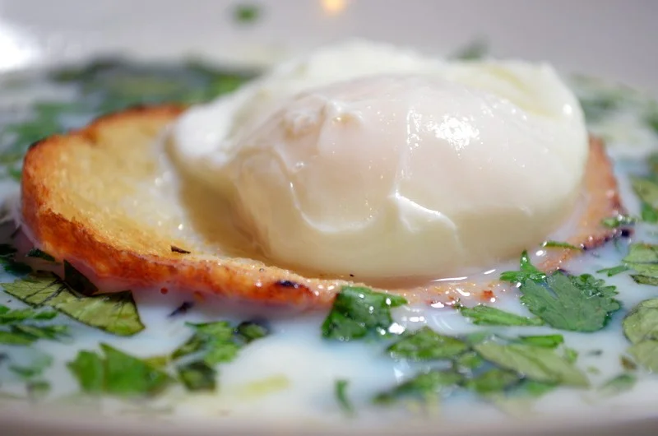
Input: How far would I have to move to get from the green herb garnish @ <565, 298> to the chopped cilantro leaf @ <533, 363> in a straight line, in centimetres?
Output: ~1.9 cm.
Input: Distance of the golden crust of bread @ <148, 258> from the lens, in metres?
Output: ~0.174 m.
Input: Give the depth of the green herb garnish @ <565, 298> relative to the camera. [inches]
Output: ~6.9 in.
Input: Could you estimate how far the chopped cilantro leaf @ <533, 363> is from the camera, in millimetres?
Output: ~161 mm.
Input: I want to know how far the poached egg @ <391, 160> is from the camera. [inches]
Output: ~7.0 in.
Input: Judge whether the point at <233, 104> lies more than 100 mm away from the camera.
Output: Yes.
